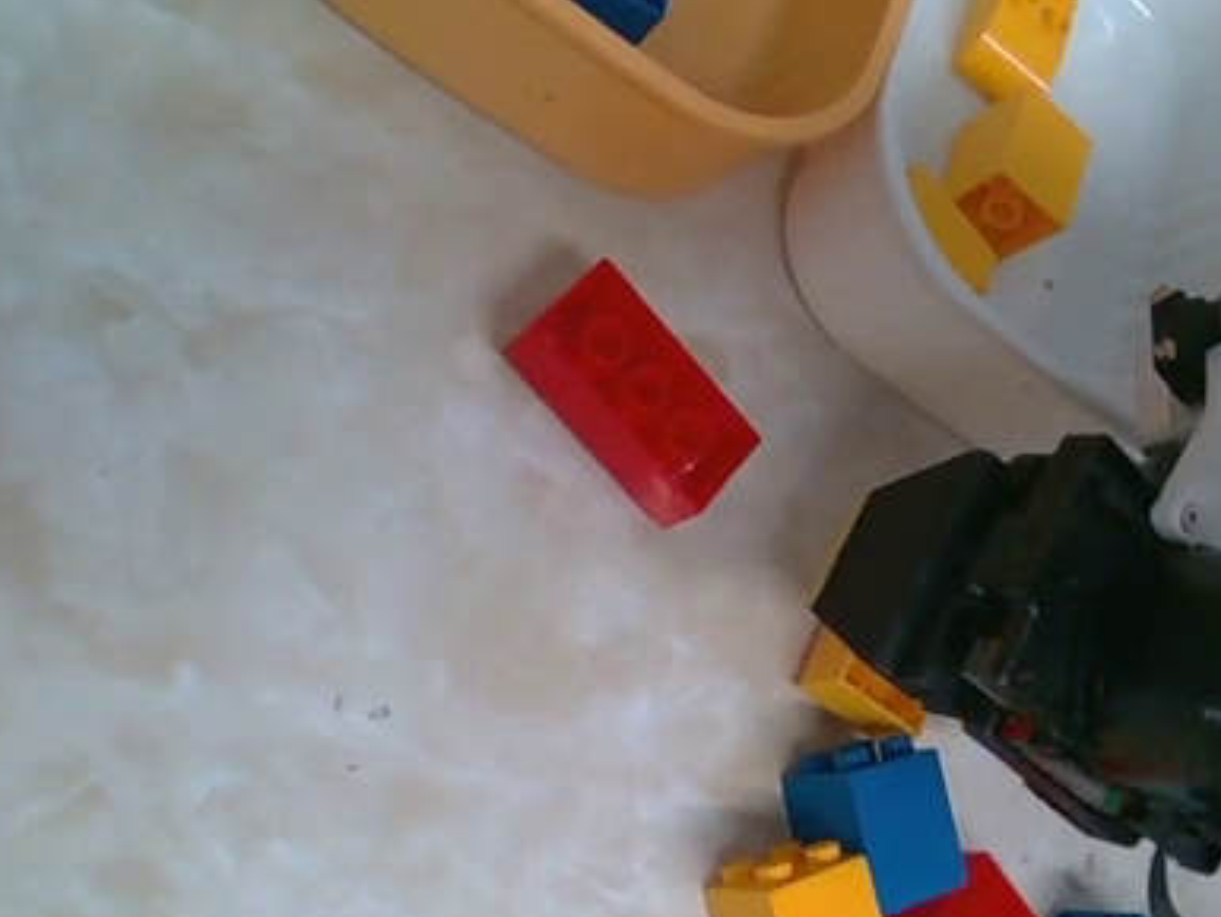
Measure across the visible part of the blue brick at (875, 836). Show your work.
Actual size ≈ 4.6 cm
Edges: (851, 742), (896, 914)
Size in the image = √((896 − 851)² + (914 − 742)²) = 178 px
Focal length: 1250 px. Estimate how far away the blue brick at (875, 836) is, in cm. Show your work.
Distance = focal length × actual size ÷ size in the image = 1250 × 4.6 ÷ 178 = 32.3 cm
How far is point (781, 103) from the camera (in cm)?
35.8
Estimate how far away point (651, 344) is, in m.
0.325
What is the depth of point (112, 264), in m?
0.279
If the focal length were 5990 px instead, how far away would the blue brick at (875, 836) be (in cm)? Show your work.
Distance = focal length × actual size ÷ size in the image = 5990 × 4.6 ÷ 178 = 154.8 cm
